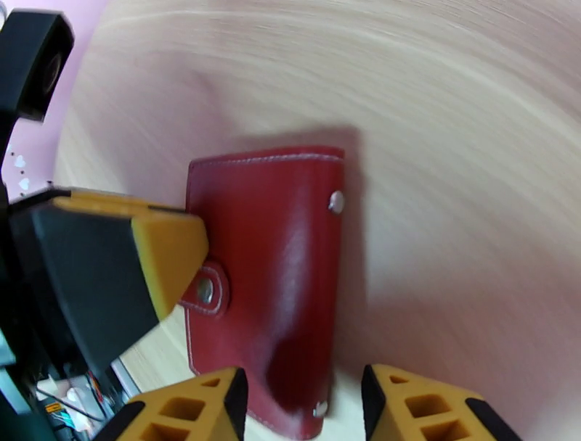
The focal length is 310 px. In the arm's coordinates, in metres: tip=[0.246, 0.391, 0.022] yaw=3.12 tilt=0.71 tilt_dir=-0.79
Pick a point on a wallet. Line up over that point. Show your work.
Wallet: at (258, 300)
Where the gripper would land: (313, 377)
Gap right in the picture ≈ -0.021 m
Gap up in the picture ≈ 0.025 m
Picture right, in the arm's axes = (cos(yaw), sin(yaw)) = (cos(3.12), sin(3.12)) = (-1.000, 0.022)
Picture up, in the arm's axes = (-sin(yaw), cos(yaw)) = (-0.022, -1.000)
Move = gap right · picture right + gap up · picture up = -0.021 · (-1.000, 0.022) + 0.025 · (-0.022, -1.000) = (0.020, -0.025) m
New position = tip + move = (0.246, 0.391) + (0.020, -0.025) = (0.266, 0.366) m
Length of the move = √(0.020² + (-0.025)²) = 0.032 m
Lined up before the move (within 0.02 m)? 0.032 ≥ 0.02, so no
